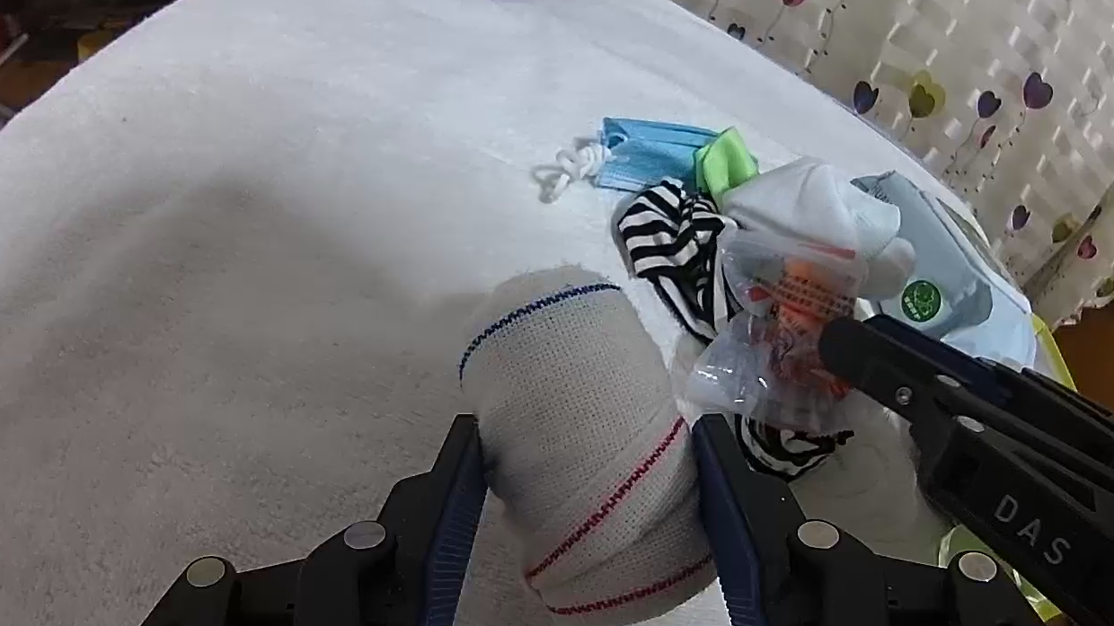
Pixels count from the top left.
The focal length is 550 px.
Would the rolled beige sock make it through a 2 cm-wide passage? No.
Which is at less depth: the rolled beige sock or the black-and-white striped cloth? The rolled beige sock.
